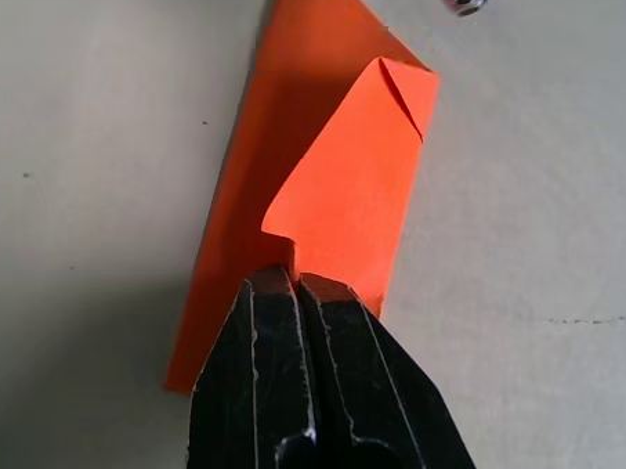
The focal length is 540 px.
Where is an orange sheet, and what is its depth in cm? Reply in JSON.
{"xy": [315, 183], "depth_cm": 11.7}
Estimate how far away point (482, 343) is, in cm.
11.8
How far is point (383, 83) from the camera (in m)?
0.126
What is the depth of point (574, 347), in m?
0.128
